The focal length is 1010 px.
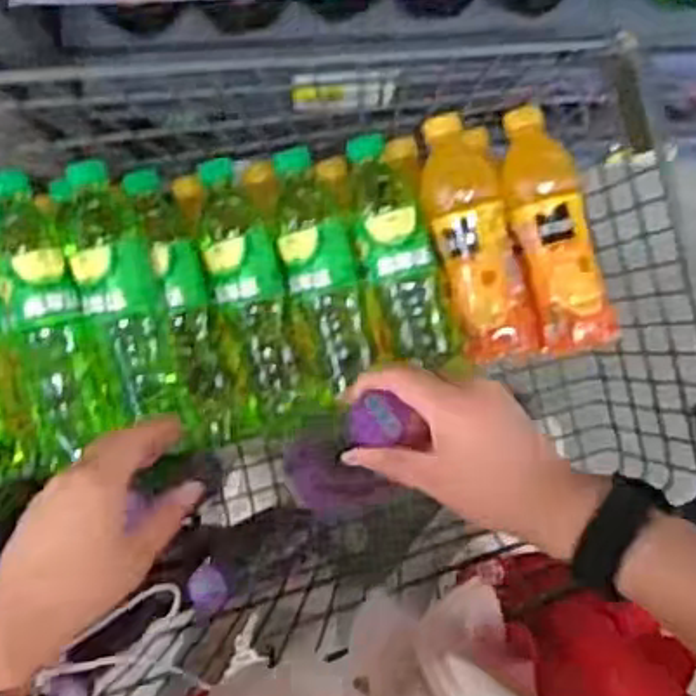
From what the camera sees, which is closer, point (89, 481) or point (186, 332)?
point (89, 481)

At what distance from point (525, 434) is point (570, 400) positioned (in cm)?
42.9

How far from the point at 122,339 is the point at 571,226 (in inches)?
14.48

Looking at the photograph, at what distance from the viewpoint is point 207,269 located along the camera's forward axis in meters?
0.830

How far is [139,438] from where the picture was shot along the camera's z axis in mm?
529

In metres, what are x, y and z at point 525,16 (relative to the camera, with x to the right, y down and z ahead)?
(0.153, -0.286, 0.863)

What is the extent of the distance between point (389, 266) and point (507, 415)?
32.1cm

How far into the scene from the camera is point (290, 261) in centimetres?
82.2

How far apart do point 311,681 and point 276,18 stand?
548 mm

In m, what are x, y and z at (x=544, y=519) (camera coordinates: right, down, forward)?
(0.098, 0.086, 0.505)

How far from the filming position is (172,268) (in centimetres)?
82.1

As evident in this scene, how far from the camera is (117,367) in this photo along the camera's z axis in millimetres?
782

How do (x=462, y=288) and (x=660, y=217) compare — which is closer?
(x=660, y=217)

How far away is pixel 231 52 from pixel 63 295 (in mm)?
251

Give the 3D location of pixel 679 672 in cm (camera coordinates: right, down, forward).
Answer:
(18.6, 18.2, 57.2)

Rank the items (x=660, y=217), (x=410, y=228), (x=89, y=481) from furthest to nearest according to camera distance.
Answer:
(x=410, y=228)
(x=660, y=217)
(x=89, y=481)

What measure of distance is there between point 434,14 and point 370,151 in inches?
5.56

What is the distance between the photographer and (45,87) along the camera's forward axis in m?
0.736

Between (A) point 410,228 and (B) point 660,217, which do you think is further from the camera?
(A) point 410,228

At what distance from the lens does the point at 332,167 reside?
2.865ft

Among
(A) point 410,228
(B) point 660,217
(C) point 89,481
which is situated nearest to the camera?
(C) point 89,481

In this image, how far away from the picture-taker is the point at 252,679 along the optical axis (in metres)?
0.545

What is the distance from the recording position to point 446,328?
0.835 m
